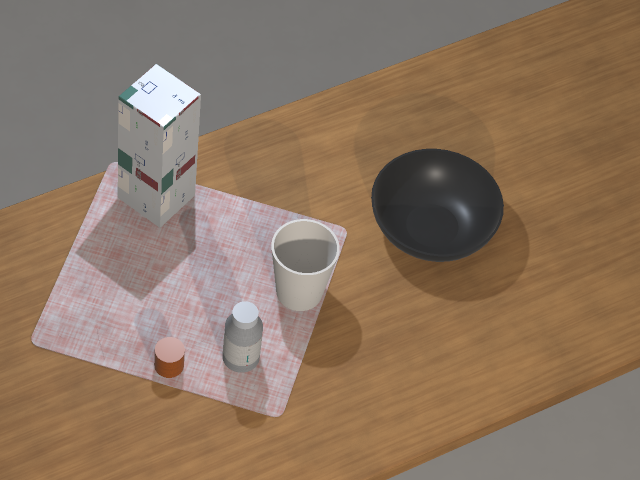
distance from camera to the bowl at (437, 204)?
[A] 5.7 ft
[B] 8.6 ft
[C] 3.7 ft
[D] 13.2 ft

B

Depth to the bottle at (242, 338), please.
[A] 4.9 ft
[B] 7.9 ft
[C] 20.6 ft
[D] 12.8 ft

B

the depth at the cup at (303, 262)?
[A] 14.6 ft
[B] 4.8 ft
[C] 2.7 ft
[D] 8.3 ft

D

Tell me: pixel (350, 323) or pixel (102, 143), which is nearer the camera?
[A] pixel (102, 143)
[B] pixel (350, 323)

B

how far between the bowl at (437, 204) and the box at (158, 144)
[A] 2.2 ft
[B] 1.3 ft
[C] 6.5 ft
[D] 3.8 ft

B

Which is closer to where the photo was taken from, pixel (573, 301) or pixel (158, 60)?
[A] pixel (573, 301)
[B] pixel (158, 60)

A

